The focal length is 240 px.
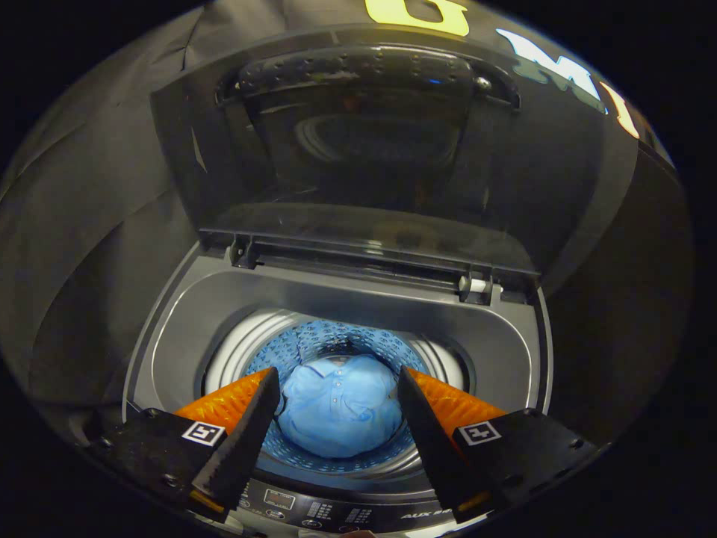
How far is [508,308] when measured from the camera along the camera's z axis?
7.19 inches

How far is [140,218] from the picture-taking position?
40.0 centimetres

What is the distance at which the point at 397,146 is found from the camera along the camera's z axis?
14.3cm

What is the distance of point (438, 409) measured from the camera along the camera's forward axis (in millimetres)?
94

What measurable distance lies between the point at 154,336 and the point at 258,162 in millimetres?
208

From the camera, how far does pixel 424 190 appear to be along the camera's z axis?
0.171 m

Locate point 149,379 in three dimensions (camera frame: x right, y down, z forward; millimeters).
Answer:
(-187, 113, 135)

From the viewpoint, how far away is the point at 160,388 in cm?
13.6

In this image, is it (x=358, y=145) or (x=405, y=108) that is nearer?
(x=405, y=108)

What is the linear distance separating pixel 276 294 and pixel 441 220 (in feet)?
0.560

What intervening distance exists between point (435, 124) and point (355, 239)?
0.138 metres

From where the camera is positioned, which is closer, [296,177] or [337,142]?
[337,142]

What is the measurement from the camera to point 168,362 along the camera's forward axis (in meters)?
0.162

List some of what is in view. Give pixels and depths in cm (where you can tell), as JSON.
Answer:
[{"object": "curved handle", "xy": [367, 68]}, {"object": "light blue shirt", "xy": [338, 407]}, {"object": "control panel", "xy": [338, 512]}, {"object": "washer", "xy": [338, 329]}, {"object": "top-loading washing machine", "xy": [501, 351]}, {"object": "washing machine lid", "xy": [374, 157], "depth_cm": 15.6}]

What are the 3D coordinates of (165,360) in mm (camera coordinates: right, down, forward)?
(-179, 96, 160)

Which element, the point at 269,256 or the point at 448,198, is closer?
the point at 448,198

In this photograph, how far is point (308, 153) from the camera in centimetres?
16.4

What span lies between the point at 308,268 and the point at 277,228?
6.0 centimetres
